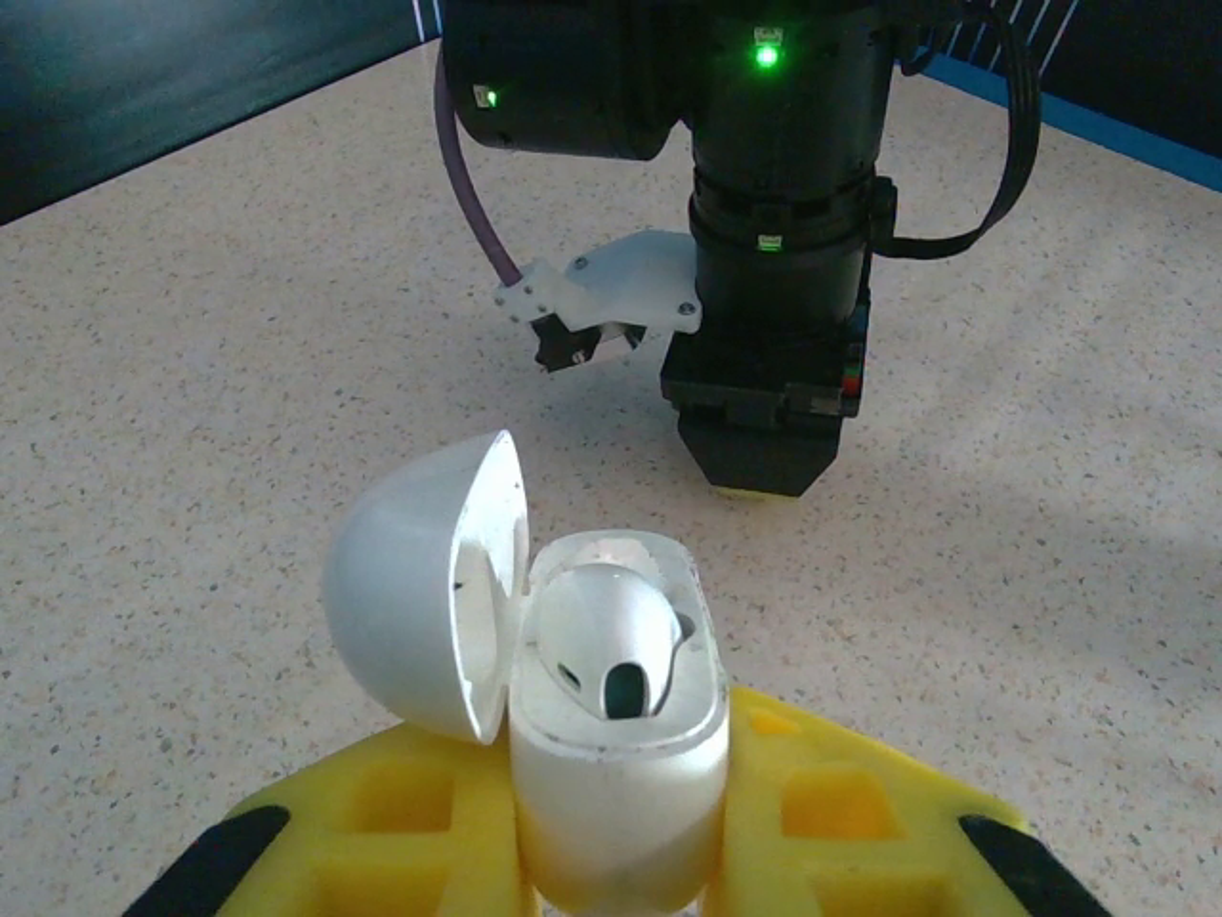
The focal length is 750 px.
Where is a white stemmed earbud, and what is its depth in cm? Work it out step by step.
Pixel: (608, 625)
Edges: (539, 641), (678, 641)
Size in the image = 678 − 539 = 139 px
Physical size ≈ 1.3 cm
Distance from the camera = focal length × physical size ÷ size in the image = 750 × 1.3 ÷ 139 = 7.0 cm
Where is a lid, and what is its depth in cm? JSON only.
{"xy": [426, 564], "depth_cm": 6.2}
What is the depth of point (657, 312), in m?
0.271
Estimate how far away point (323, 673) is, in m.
0.284
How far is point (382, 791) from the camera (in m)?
0.068
